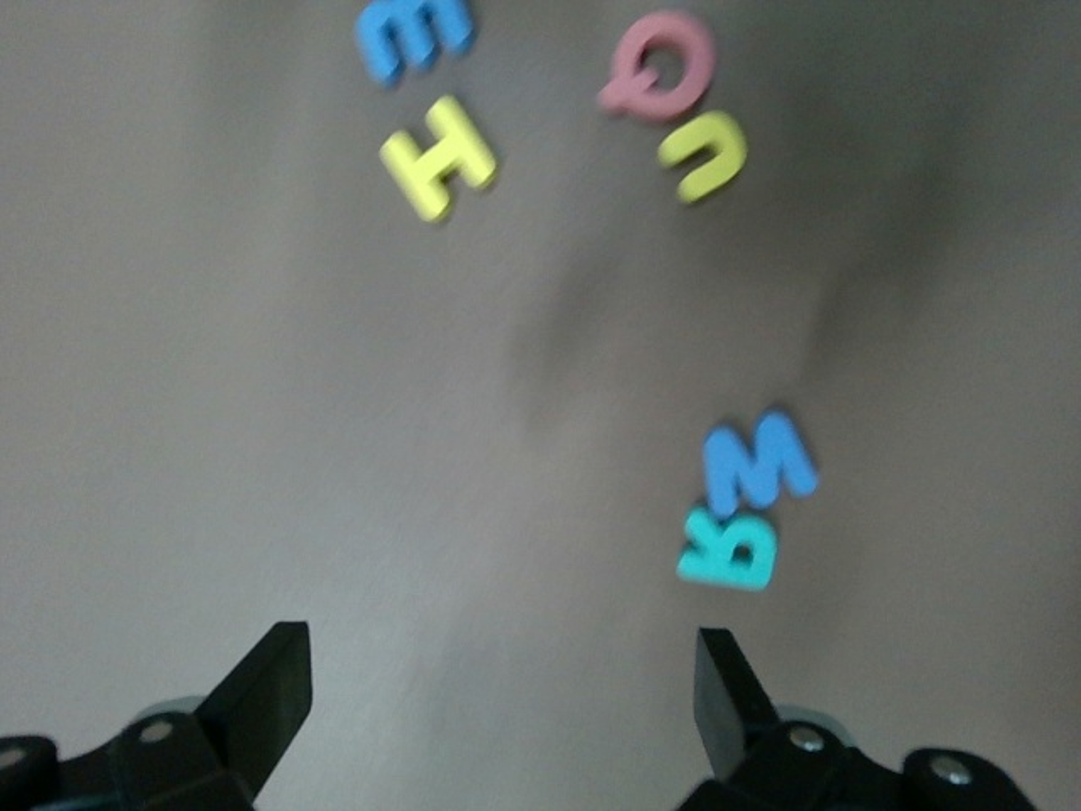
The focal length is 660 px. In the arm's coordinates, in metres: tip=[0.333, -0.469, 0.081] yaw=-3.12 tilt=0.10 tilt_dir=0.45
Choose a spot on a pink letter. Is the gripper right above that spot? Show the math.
Pink letter: at (632, 92)
Where the gripper would land: (541, 542)
Offset right in the picture: about 0.034 m
Offset up in the picture: about 0.161 m
Picture right, in the arm's axes = (cos(yaw), sin(yaw)) = (cos(-3.12), sin(-3.12)) = (-1.000, -0.022)
Picture up, in the arm's axes = (-sin(yaw), cos(yaw)) = (0.022, -1.000)
Move = offset right * picture right + offset up * picture up = 0.034 * (-1.000, -0.022) + 0.161 * (0.022, -1.000) = (-0.030, -0.162) m
Target = tip + move = (0.333, -0.469) + (-0.030, -0.162) = (0.303, -0.631) m
Length of the move = sqrt((-0.030)^2 + (-0.162)^2) = 0.165 m
Lined up (within 0.02 m)? 0.165 >= 0.02, so no
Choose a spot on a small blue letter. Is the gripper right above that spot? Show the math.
Small blue letter: at (733, 468)
Where the gripper would land: (541, 542)
Offset right in the picture: about 0.071 m
Offset up in the picture: about 0.031 m
Picture right, in the arm's axes = (cos(yaw), sin(yaw)) = (cos(-3.12), sin(-3.12)) = (-1.000, -0.022)
Picture up, in the arm's axes = (-sin(yaw), cos(yaw)) = (0.022, -1.000)
Move = offset right * picture right + offset up * picture up = 0.071 * (-1.000, -0.022) + 0.031 * (0.022, -1.000) = (-0.070, -0.033) m
Target = tip + move = (0.333, -0.469) + (-0.070, -0.033) = (0.263, -0.502) m
Length of the move = sqrt((-0.070)^2 + (-0.033)^2) = 0.077 m
Lined up (within 0.02 m)? 0.077 >= 0.02, so no
